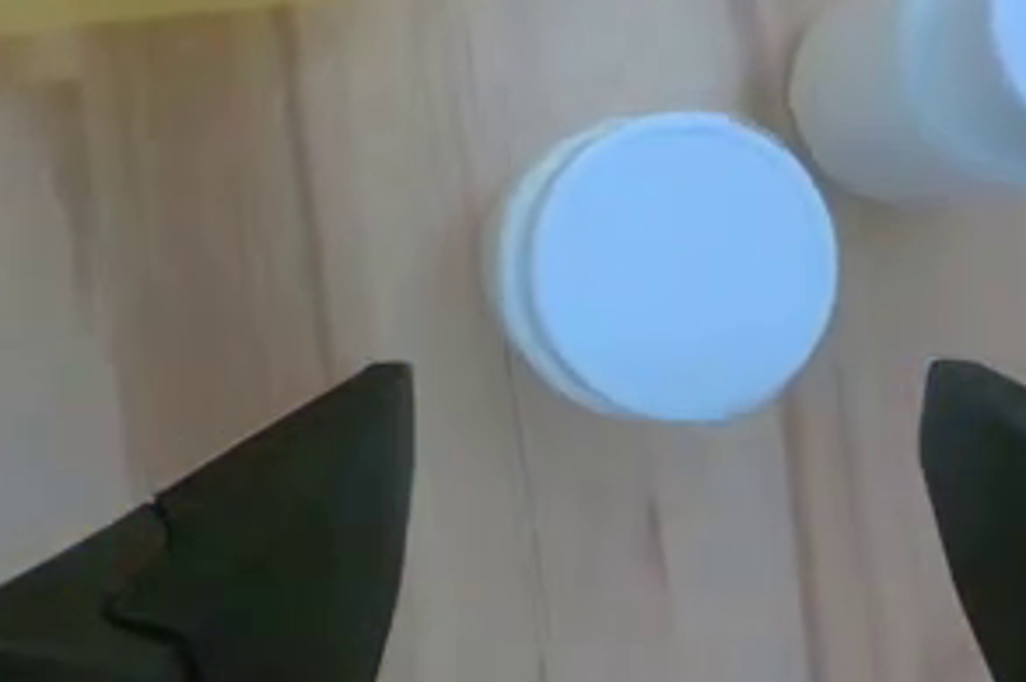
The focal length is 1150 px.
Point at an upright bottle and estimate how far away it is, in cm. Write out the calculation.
Pixel: (667, 260)
Opposite edges: (661, 113), (661, 421)
Size in the image = 421 − 113 = 308 px
Actual size ≈ 3.5 cm
Depth = focal length × actual size ÷ size in the image = 1150 × 3.5 ÷ 308 = 13.1 cm
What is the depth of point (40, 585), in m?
0.064
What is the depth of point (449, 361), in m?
0.195
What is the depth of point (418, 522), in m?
0.193
